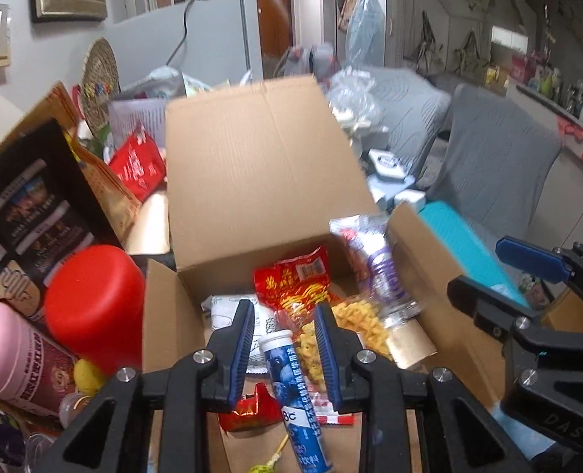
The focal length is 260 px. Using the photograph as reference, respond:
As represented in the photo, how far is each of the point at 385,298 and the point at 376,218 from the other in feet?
0.298

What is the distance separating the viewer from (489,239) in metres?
0.695

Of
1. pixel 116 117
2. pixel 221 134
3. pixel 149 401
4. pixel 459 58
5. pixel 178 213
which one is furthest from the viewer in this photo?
pixel 459 58

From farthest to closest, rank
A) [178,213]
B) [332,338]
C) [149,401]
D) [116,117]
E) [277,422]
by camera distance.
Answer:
[116,117]
[178,213]
[277,422]
[332,338]
[149,401]

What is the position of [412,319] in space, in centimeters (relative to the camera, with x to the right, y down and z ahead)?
(12.8, 8.6, 23.9)

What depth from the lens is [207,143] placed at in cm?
28.8

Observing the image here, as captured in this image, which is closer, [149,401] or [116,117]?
[149,401]

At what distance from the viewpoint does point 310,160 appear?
0.966 ft

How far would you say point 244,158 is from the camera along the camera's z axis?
28.5cm

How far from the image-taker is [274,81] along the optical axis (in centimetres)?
33.7

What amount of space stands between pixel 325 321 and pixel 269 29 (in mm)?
3939

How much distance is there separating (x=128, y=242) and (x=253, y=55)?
772mm

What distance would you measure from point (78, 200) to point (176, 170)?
0.120 metres

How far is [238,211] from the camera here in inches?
10.43

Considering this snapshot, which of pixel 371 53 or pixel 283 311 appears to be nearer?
pixel 283 311

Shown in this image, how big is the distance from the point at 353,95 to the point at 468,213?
578mm

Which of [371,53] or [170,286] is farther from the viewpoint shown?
[371,53]

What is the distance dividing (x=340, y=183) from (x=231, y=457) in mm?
318

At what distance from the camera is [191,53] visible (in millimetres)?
641

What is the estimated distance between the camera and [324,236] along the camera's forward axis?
0.886ft

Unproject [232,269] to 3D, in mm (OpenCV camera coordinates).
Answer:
(-61, 34, 261)

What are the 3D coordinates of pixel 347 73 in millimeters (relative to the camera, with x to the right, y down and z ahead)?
(136, -389, 517)

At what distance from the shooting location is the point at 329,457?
0.582 feet
